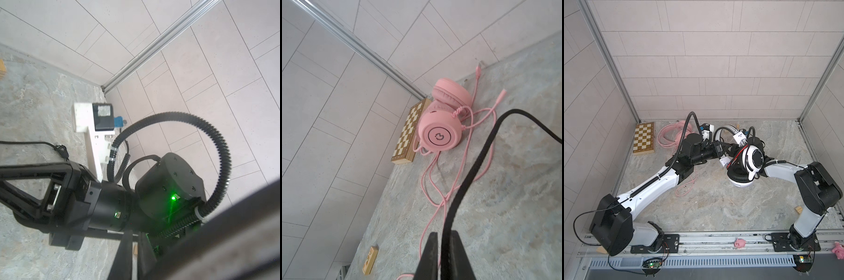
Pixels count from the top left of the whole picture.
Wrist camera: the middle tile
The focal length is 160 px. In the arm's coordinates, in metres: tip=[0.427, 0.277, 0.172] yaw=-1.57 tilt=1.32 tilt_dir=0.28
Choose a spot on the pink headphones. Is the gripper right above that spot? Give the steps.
Pink headphones: pixel (440, 135)
Where the gripper would land: (542, 268)
Offset right in the image ≈ -0.102 m
Offset up in the image ≈ 0.233 m
Image right, in the arm's axes = (cos(yaw), sin(yaw)) = (cos(-1.57), sin(-1.57)) = (0.001, -1.000)
Image up, in the arm's axes = (-sin(yaw), cos(yaw)) = (1.000, 0.001)
Move = offset right * image right + offset up * image up = -0.102 * (0.001, -1.000) + 0.233 * (1.000, 0.001) = (0.233, 0.102) m
Target = tip + move = (0.427, 0.277) + (0.233, 0.102) = (0.660, 0.379) m
Length of the move = sqrt(0.233^2 + 0.102^2) = 0.254 m
Lined up (within 0.02 m)? 0.254 >= 0.02, so no
